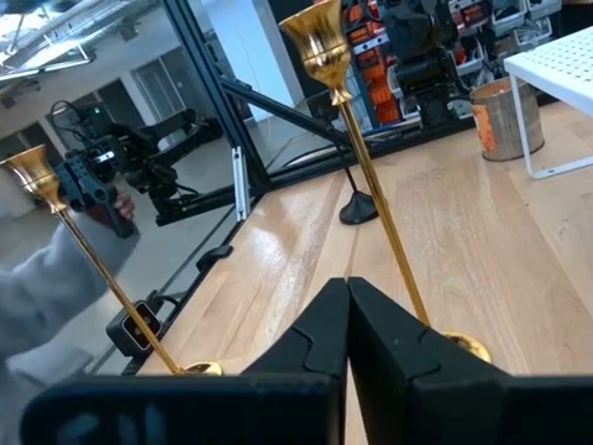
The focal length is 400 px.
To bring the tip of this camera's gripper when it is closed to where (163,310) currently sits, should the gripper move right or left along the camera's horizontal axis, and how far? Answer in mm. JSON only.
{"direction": "left", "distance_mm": 190}

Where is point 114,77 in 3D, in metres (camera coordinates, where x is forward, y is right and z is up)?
(4.310, -1.963, 1.565)

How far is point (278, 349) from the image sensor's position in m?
0.066

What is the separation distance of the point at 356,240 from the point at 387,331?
1.398ft

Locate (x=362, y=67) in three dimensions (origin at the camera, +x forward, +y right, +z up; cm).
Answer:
(260.1, 43.5, 101.9)

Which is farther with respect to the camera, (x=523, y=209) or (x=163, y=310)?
(x=163, y=310)

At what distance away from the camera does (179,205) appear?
0.896 meters

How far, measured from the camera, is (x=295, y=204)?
693 mm

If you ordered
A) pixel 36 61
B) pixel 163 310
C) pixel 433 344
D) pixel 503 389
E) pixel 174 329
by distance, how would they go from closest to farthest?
1. pixel 503 389
2. pixel 433 344
3. pixel 174 329
4. pixel 163 310
5. pixel 36 61

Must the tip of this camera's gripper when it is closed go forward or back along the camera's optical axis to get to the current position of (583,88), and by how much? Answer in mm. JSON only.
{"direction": "forward", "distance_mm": 139}

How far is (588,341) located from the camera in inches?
9.80

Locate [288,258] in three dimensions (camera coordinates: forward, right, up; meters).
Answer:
(0.523, -0.010, -0.048)

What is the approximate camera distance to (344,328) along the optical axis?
74 millimetres

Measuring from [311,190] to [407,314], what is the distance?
0.643m

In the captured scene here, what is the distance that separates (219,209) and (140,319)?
53.3 centimetres

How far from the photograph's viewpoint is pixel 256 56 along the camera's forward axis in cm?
473.9

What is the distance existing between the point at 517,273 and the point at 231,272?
1.186 ft

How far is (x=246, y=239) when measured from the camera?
0.643 m

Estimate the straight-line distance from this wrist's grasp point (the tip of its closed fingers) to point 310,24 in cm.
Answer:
12.4

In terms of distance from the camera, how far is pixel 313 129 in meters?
0.728

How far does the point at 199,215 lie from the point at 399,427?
0.853 meters

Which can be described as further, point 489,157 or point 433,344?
point 489,157

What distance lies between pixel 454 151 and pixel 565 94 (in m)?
0.352

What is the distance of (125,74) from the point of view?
14.169 feet

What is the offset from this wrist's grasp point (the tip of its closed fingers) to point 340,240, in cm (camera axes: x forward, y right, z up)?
(40.2, 4.3, -0.4)

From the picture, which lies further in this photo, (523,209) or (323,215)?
(323,215)

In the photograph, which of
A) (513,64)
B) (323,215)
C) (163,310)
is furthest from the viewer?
(323,215)
